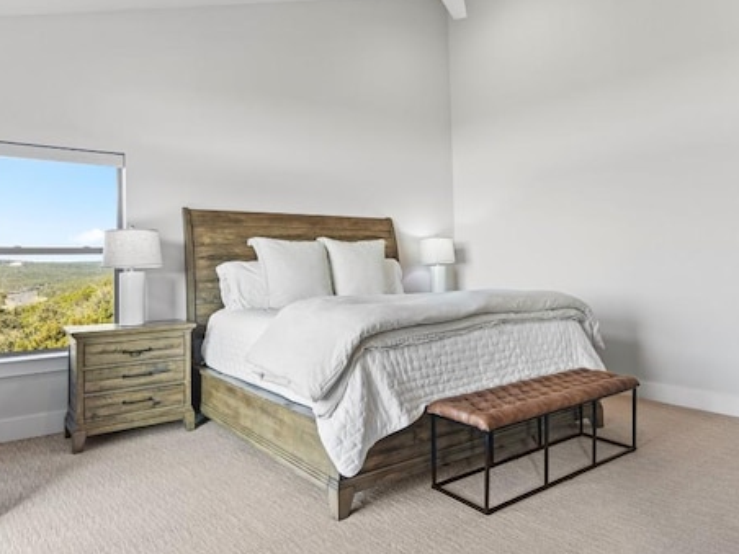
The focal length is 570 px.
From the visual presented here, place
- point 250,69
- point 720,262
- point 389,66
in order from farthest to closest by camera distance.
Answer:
point 389,66 > point 250,69 > point 720,262

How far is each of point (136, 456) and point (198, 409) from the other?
0.67 meters

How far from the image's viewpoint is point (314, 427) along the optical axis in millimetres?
2487

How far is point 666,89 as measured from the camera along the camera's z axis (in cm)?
396

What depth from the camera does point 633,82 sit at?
4.16 m

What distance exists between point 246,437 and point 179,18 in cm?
298

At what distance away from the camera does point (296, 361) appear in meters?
2.51

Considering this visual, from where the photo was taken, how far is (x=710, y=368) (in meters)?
3.82

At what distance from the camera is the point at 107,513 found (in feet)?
7.98

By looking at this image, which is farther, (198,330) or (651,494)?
(198,330)

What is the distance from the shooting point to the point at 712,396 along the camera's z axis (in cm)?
382

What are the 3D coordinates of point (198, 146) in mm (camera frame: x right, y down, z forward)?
(-1274, -978, 4182)

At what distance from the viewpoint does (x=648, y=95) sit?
4069 mm

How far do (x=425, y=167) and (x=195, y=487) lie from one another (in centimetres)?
377

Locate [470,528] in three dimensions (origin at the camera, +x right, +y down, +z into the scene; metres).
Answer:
(0.39, 0.97, 2.24)

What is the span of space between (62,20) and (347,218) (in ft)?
8.24

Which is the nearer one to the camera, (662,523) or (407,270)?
(662,523)

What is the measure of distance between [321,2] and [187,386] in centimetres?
338

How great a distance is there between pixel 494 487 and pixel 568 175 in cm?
291

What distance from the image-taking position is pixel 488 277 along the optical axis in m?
5.38

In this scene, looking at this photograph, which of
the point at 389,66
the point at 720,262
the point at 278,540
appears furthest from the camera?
the point at 389,66

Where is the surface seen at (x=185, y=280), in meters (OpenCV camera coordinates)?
(-1.32, 0.02, 4.08)

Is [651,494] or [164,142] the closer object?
[651,494]
